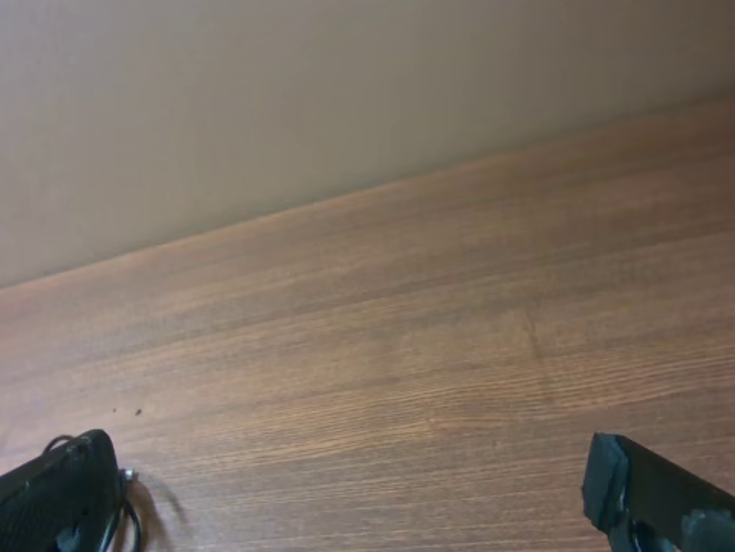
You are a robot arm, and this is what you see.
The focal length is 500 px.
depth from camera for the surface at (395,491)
about 10.9 in

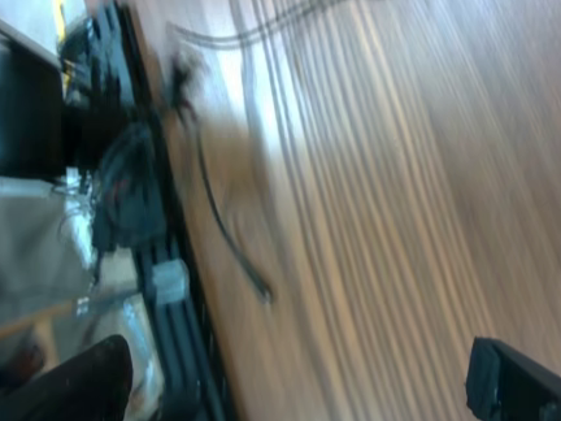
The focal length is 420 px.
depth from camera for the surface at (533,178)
about 10.0 in

